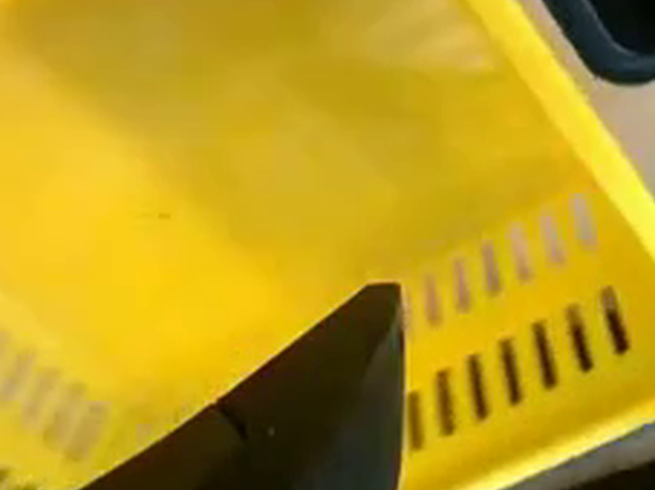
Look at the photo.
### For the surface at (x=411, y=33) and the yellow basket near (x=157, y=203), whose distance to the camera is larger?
The yellow basket near (x=157, y=203)

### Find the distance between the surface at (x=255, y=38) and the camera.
6.8 inches

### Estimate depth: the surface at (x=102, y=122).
7.3 inches

